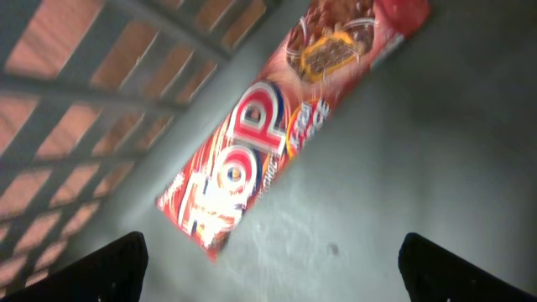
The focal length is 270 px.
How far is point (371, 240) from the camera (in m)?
0.152
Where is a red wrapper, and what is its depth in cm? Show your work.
Location: (347, 32)
Edge pixels: (258, 76), (318, 129)
Size in the image = sqrt((318 - 258)**2 + (129 - 76)**2) = 80 px
Physical size ~ 4.0 cm
Depth = focal length * physical size / size in the image = 270 * 4.0 / 80 = 13.5 cm
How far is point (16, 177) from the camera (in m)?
0.098
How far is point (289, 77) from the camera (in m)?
0.133
